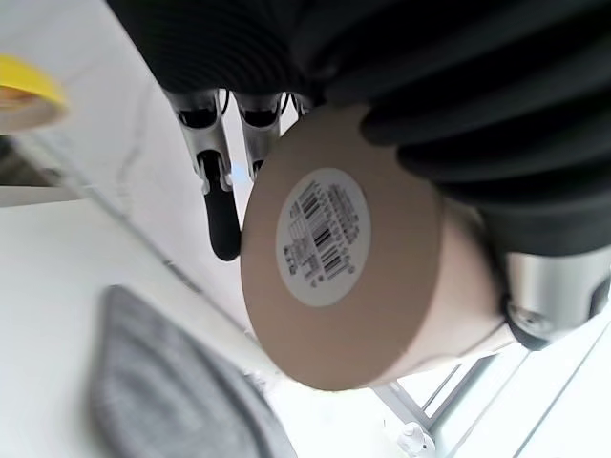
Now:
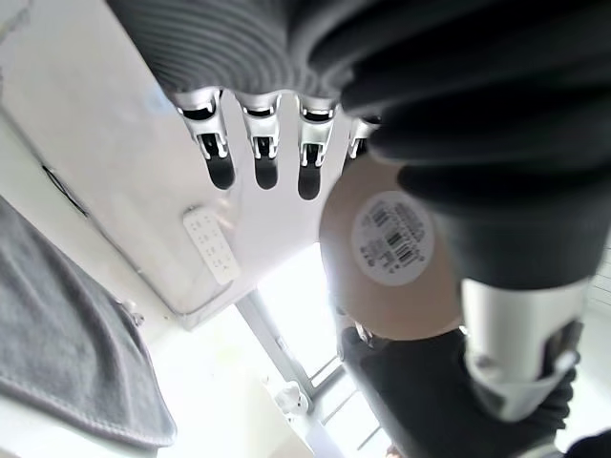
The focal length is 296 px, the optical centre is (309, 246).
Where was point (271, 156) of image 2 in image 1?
moved
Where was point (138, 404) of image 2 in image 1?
out of view
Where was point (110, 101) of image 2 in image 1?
hidden
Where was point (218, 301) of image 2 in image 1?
hidden
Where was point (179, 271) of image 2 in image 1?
hidden
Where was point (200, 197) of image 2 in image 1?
hidden
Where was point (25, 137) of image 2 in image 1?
[148, 241]
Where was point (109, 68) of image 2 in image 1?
hidden
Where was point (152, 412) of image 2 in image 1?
out of view
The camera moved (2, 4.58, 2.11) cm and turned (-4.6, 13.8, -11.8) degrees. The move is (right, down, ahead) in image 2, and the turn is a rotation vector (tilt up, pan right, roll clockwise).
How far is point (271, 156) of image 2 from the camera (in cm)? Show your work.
In image 1: it moved, so can't triangulate
Estimated depth ≈ 18.2 cm
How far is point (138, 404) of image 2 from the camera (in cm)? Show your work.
In image 1: out of view, so can't triangulate
Estimated depth ≈ 25.6 cm
